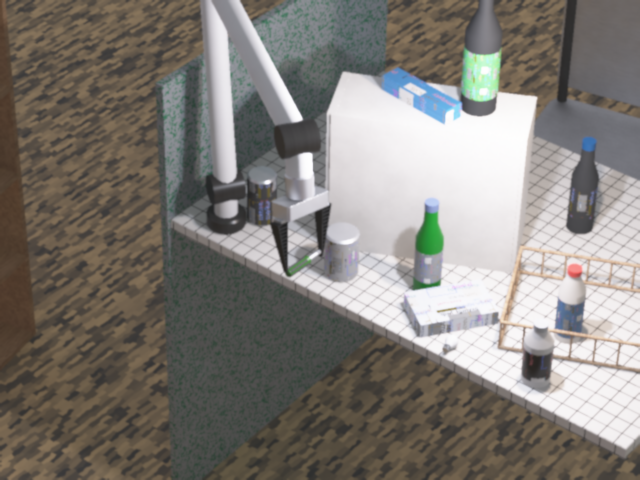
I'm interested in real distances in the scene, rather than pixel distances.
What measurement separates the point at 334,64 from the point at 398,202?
1.991 feet

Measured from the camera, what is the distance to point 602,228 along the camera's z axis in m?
4.470

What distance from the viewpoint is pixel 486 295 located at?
4.220 m

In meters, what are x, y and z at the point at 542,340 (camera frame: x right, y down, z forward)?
(0.439, 0.199, 3.982)

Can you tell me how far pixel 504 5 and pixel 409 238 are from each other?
8.890 ft

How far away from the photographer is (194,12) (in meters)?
6.825

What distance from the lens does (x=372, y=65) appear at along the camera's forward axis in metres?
4.922

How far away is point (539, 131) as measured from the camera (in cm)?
547.6

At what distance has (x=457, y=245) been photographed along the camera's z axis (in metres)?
4.324

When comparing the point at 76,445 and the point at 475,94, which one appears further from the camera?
the point at 76,445

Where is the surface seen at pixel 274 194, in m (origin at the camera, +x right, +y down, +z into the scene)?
(-0.100, -0.100, 4.417)

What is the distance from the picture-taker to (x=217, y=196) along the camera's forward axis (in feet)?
14.322

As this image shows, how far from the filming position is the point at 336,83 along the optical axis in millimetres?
4818

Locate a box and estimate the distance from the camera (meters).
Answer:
(450, 308), 4.184 meters

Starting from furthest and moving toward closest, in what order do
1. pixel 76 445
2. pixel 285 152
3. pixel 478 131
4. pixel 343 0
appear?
pixel 76 445 > pixel 343 0 > pixel 478 131 > pixel 285 152

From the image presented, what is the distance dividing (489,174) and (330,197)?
0.356 m

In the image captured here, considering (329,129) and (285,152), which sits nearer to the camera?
(285,152)

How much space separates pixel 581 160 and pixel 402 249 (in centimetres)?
43.2
